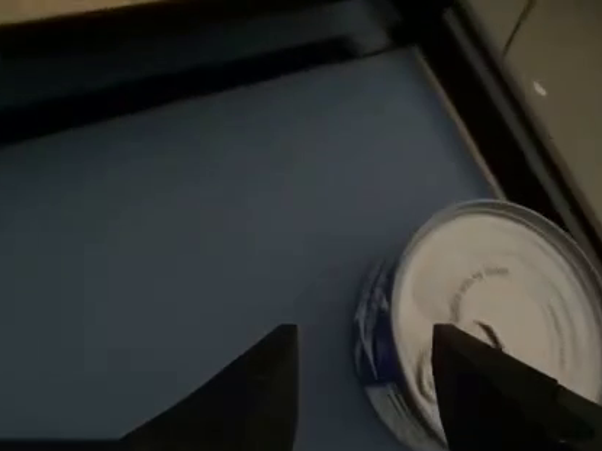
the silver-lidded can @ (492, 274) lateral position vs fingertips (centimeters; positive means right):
4.7
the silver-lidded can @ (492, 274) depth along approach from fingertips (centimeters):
4.9
